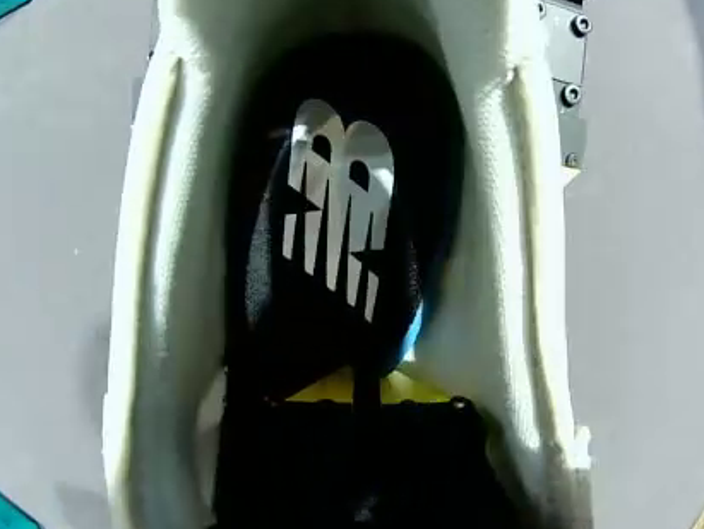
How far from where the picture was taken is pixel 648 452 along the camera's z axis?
147mm

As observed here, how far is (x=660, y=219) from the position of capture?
136 millimetres

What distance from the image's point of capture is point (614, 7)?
12.6 cm

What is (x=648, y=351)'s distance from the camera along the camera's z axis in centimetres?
14.2

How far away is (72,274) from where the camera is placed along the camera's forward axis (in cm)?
13.9

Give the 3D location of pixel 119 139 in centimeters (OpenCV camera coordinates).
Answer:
(-10.8, -5.4, 13.4)

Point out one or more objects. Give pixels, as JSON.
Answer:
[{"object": "black insole", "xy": [336, 218]}]

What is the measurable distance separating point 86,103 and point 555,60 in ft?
0.651

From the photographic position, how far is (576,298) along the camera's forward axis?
139 mm

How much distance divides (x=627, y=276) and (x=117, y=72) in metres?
0.268

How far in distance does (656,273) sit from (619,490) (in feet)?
0.469

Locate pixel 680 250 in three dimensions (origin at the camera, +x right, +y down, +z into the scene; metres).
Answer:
(0.178, -0.003, 0.137)

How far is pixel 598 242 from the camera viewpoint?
0.450 feet

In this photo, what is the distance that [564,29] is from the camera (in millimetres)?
66

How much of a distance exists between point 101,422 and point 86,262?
0.276ft
